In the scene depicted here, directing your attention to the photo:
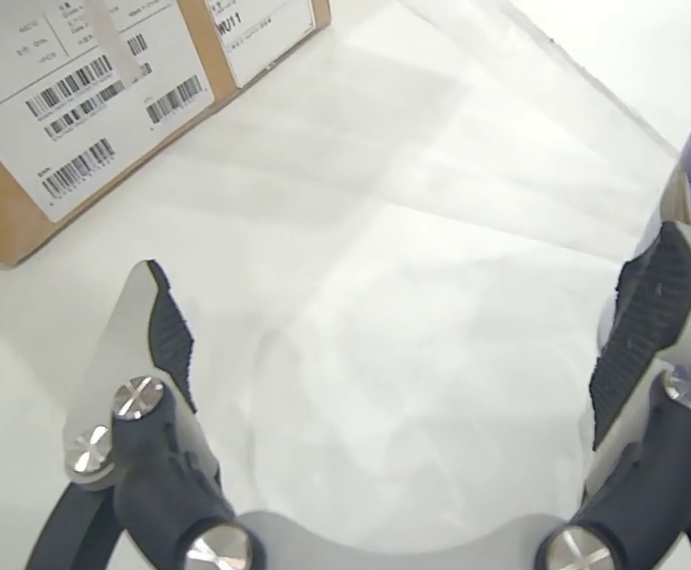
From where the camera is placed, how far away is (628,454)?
69 mm

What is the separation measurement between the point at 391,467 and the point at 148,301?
0.08 metres

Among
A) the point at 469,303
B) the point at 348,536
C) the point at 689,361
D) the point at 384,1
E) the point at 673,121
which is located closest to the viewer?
the point at 689,361

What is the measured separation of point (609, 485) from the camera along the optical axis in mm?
66

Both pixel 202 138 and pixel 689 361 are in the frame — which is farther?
pixel 202 138

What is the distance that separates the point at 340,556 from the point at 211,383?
116 millimetres

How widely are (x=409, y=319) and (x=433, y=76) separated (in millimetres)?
159

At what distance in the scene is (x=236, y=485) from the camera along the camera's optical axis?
0.15m

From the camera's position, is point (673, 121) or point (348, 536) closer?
point (348, 536)

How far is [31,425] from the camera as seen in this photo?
172 mm

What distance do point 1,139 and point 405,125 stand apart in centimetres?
16.6

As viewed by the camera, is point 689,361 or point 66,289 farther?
point 66,289

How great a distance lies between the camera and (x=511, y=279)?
169mm

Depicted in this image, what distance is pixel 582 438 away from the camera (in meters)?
0.13

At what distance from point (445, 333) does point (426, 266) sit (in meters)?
0.03

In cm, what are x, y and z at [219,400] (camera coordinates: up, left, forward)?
(-3.7, 4.1, 16.5)

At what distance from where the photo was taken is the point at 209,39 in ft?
0.79

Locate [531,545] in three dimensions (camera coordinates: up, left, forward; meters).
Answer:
(-0.033, -0.023, 0.059)

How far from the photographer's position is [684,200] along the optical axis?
0.10m

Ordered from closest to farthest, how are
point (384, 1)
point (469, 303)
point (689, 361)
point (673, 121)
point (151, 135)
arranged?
point (689, 361) → point (469, 303) → point (673, 121) → point (151, 135) → point (384, 1)

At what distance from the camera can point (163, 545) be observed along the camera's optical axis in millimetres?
70

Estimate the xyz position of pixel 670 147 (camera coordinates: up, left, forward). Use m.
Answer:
(0.059, -0.141, 0.184)
